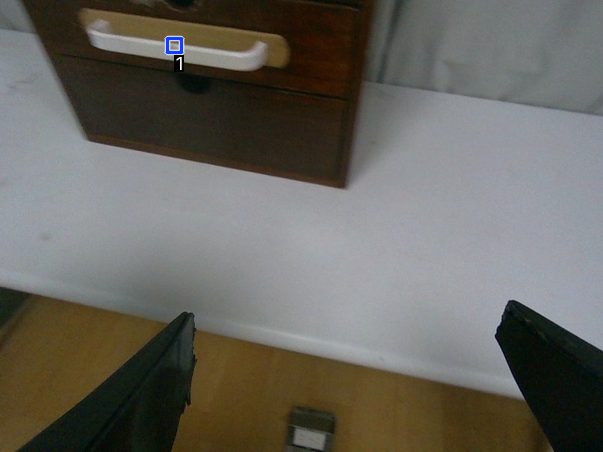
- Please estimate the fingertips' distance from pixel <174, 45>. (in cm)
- Around 31.5cm
